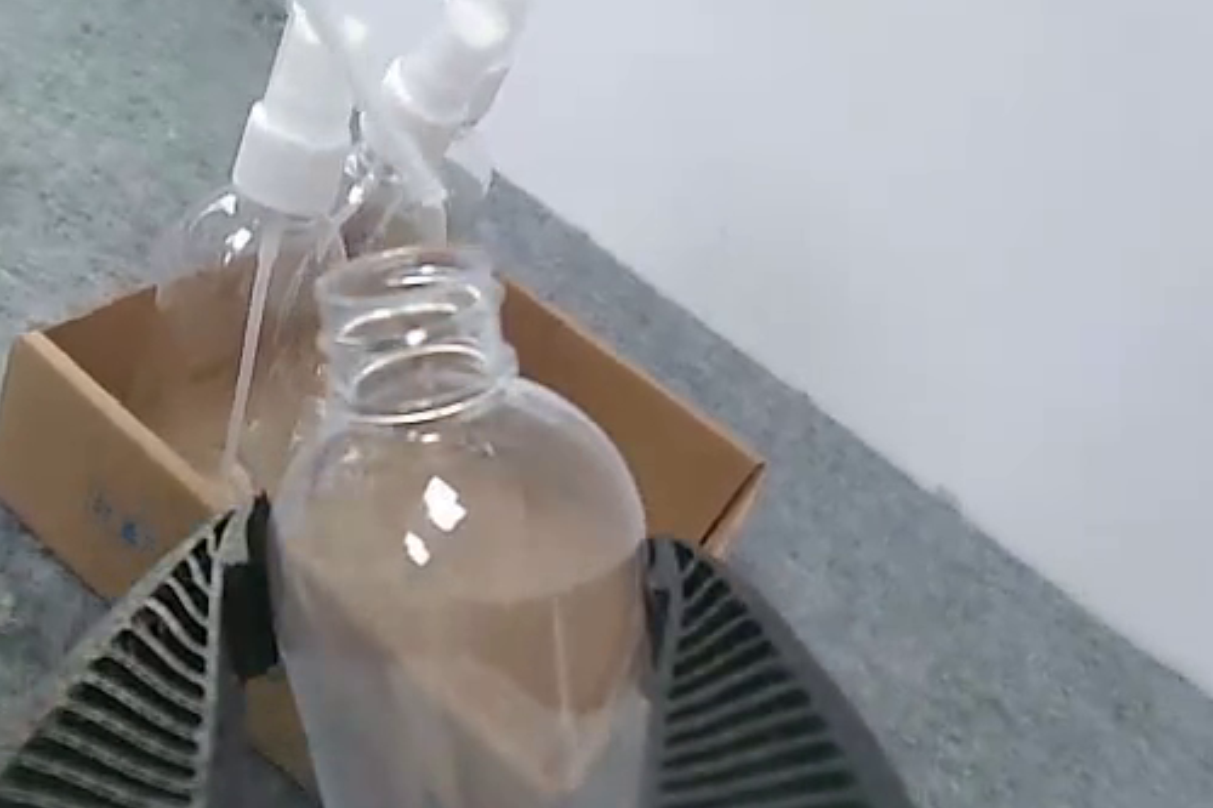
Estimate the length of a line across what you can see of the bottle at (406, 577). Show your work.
Real size ≈ 4.0 cm
Opposite edges: (275, 577), (639, 577)
Apparent size = 639 − 275 = 364 px
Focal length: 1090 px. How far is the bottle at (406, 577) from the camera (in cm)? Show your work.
Distance from the camera = focal length × real size / apparent size = 1090 × 4.0 / 364 = 12.0 cm
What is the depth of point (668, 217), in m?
0.496
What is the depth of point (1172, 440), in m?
0.410
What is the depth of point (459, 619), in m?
0.110
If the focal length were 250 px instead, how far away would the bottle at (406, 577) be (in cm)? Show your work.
Distance from the camera = focal length × real size / apparent size = 250 × 4.0 / 364 = 2.7 cm
